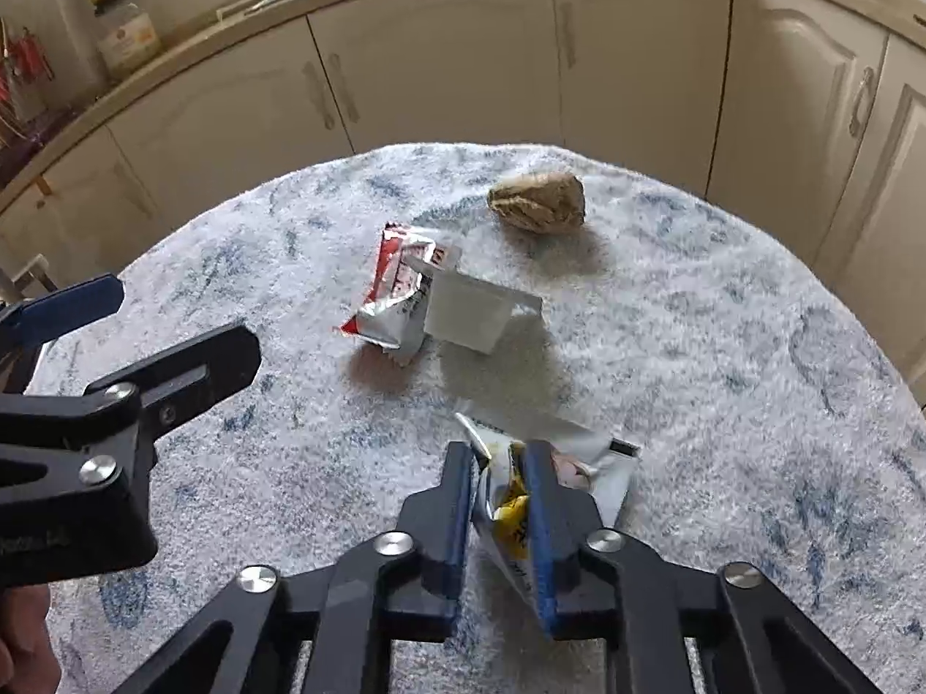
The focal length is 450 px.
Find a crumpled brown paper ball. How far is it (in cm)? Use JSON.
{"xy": [538, 202], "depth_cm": 18.4}
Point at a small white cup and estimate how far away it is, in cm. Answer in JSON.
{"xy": [471, 312], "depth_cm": 15.7}
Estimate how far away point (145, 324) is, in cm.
21.3
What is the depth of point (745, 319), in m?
0.16
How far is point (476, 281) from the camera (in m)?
0.16
